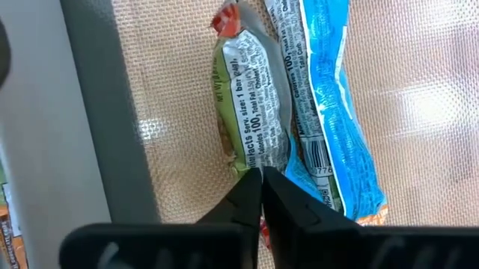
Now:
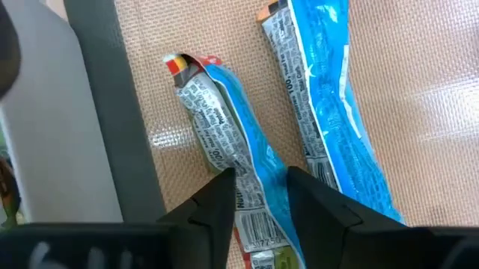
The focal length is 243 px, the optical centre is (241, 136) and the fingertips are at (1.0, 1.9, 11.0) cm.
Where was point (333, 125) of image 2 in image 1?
[329, 104]
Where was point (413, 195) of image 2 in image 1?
[393, 177]
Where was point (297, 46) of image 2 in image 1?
[300, 22]
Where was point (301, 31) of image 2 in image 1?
[306, 5]
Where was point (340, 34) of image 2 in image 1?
[342, 14]
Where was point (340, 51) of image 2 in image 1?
[339, 31]
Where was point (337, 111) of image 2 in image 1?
[333, 91]
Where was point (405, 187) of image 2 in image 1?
[387, 170]
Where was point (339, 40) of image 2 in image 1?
[340, 20]
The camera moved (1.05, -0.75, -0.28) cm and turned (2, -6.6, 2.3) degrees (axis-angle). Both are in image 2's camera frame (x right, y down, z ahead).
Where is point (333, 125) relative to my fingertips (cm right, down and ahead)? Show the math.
Match in image 1: (329, 104)
Lens distortion: small
With the camera's turn undone = (329, 104) rotated by (-2, 6.6, -2.3) degrees = (360, 107)
Disparity in x = 360 - 333 = 27 px
Pixels from centre = 360 - 241 = 119 px
Depth = (focal length * move right - pixels from centre * move ahead) / disparity = (243 * 1.05 - 119 * (-0.28)) / 27 = (255.15 - (-33.32)) / 27 = 288.47 / 27 = 10.7 cm
Right of the camera = (x - centre x) * depth / focal length = (333 - 241) * 10.7 / 243 = 4.1 cm
Down from the camera = (y - centre y) * depth / focal length = (125 - 136) * 10.7 / 243 = -0.5 cm
Offset = (right, down, depth) - fingertips = (4.1, -0.5, 10.7) - (1.0, 1.9, 11.0) = (3.1, -2.4, -0.3) cm
Between the fingers? no
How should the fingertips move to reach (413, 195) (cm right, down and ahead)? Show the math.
Match in image 1: (393, 177)
Lens distortion: small
With the camera's turn undone = (393, 177) rotated by (-2, 6.6, -2.3) degrees = (438, 182)
Disparity in x = 438 - 413 = 25 px
Pixels from centre = 438 - 241 = 197 px
Depth = (focal length * move right - pixels from centre * move ahead) / disparity = (243 * 1.05 - 197 * (-0.28)) / 25 = (255.15 - (-55.16)) / 25 = 310.31 / 25 = 12.4 cm
Right of the camera = (x - centre x) * depth / focal length = (413 - 241) * 12.4 / 243 = 8.8 cm
Down from the camera = (y - centre y) * depth / focal length = (195 - 136) * 12.4 / 243 = 3.0 cm
Offset = (right, down, depth) - fingertips = (8.8, 3.0, 12.4) - (1.0, 1.9, 11.0) = (7.8, 1.1, 1.4) cm
Between the fingers? no
